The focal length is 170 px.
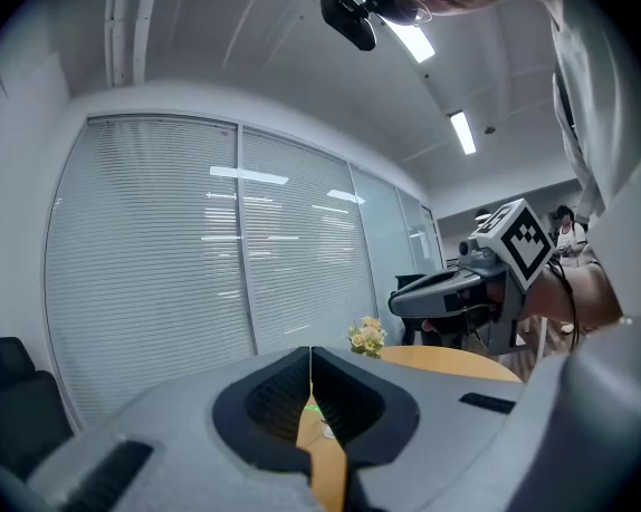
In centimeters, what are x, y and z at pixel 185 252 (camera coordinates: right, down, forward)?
(-62.7, -2.4, 65.3)

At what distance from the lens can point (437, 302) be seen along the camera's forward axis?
0.498ft

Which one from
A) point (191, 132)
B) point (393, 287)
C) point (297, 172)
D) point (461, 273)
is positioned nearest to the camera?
point (461, 273)

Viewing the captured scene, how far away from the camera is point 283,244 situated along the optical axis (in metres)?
0.986

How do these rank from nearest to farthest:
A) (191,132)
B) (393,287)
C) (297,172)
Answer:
1. (191,132)
2. (297,172)
3. (393,287)

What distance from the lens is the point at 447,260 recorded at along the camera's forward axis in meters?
3.506

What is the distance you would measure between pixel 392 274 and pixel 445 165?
10.823ft

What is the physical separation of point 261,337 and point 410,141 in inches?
143.94

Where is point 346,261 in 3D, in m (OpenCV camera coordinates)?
(0.204, 0.043, 1.297)

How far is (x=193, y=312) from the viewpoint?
24.77 inches

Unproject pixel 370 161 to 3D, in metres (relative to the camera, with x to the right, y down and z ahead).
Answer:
(0.603, -1.144, 1.869)

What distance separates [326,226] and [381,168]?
4.666 ft

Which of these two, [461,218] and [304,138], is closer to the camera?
[304,138]

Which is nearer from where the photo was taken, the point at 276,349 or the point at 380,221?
the point at 276,349

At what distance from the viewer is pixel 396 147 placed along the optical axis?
2.588 meters

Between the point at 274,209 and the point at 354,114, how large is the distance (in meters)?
2.024

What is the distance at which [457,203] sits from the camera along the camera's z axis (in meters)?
2.981

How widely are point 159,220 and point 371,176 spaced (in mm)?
1932

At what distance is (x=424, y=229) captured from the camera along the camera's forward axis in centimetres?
267.4

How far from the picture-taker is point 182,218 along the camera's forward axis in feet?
2.169

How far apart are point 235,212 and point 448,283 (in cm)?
94.7

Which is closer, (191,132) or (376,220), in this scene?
(191,132)

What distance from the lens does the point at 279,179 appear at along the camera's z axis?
1049 mm
